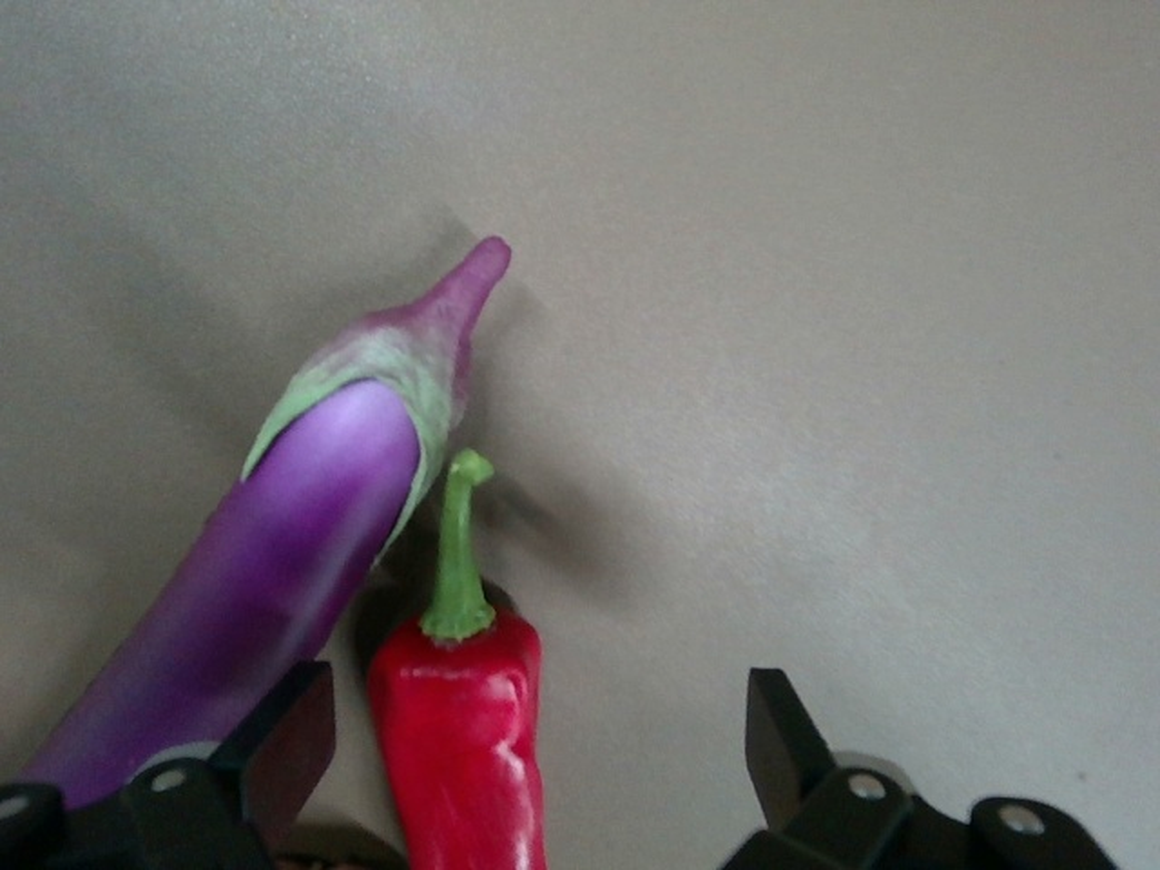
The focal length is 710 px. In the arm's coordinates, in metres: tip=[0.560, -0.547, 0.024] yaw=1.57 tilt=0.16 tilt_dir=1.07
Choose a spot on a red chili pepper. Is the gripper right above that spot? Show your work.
Red chili pepper: pixel (463, 744)
Where the gripper would land: (540, 701)
Gap right in the picture ≈ -0.019 m
Gap up in the picture ≈ -0.007 m
Picture right, in the arm's axes = (cos(yaw), sin(yaw)) = (cos(1.57), sin(1.57)) = (0.001, 1.000)
Picture up, in the arm's axes = (-sin(yaw), cos(yaw)) = (-1.000, 0.001)
Move = gap right × picture right + gap up × picture up = -0.019 × (0.001, 1.000) + (-0.007) × (-1.000, 0.001) = (0.007, -0.019) m
Goal = tip + move = (0.560, -0.547) + (0.007, -0.019) = (0.567, -0.566) m
Length of the move = √(0.007² + (-0.019)²) = 0.02025 m
Lined up (within 0.02 m)? 0.02025 ≥ 0.02, so no
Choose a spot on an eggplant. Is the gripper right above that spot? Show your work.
Eggplant: pixel (274, 580)
Where the gripper would land: (540, 701)
Gap right in the picture ≈ -0.052 m
Gap up in the picture ≈ 0.040 m
Picture right, in the arm's axes = (cos(yaw), sin(yaw)) = (cos(1.57), sin(1.57)) = (0.001, 1.000)
Picture up, in the arm's axes = (-sin(yaw), cos(yaw)) = (-1.000, 0.001)
Move = gap right × picture right + gap up × picture up = -0.052 × (0.001, 1.000) + 0.040 × (-1.000, 0.001) = (-0.040, -0.052) m
Goal = tip + move = (0.560, -0.547) + (-0.040, -0.052) = (0.520, -0.599) m
Length of the move = √((-0.040)² + (-0.052)²) = 0.066 m
Lined up (within 0.02 m)? 0.066 ≥ 0.02, so no
